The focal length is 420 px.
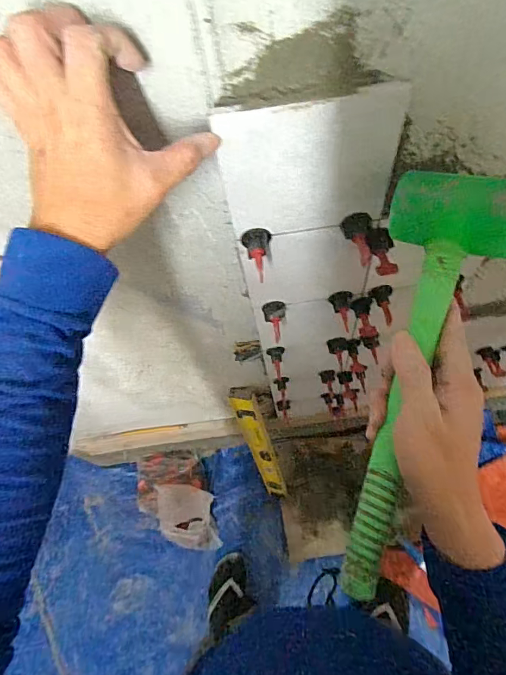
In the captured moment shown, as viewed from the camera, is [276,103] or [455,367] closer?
[276,103]

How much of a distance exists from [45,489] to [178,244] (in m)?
0.264

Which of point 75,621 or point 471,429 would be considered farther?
point 75,621

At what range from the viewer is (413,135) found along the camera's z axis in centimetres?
34.1

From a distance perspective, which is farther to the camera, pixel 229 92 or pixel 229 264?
pixel 229 264

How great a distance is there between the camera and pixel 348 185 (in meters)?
0.363

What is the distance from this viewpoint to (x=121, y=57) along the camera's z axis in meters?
0.246

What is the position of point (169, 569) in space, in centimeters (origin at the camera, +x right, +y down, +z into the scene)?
(-25.0, 69.0, 136.5)

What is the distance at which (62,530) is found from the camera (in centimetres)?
136.1

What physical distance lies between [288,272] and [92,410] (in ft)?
2.457

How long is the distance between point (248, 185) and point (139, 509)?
4.198ft

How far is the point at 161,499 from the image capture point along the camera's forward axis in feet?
4.377

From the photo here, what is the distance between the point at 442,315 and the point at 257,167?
0.192 metres

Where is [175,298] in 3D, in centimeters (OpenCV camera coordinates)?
(-10.3, -5.5, 56.0)

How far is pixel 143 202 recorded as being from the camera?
0.274 m

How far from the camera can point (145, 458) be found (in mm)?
1371

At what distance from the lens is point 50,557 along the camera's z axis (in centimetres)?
134.8

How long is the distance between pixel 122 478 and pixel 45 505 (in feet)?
3.978

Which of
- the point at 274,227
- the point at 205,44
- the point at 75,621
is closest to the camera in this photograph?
the point at 205,44

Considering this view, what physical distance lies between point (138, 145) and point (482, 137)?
11.89 inches

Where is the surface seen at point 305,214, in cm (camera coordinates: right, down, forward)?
(5.1, -12.1, 39.3)

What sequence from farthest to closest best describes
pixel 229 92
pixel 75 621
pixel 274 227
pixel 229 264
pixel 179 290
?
pixel 75 621, pixel 179 290, pixel 229 264, pixel 274 227, pixel 229 92

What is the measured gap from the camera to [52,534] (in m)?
1.355
